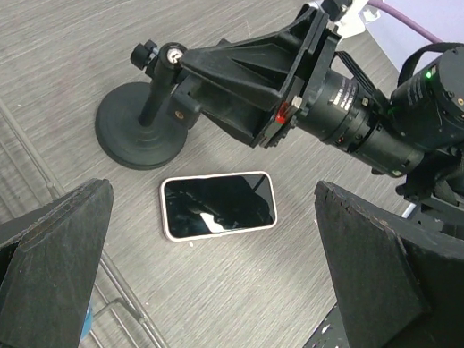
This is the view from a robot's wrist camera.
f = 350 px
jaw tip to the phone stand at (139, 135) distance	0.282 m.
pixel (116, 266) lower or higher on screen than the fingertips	Lower.
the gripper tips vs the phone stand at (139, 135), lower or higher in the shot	Lower.
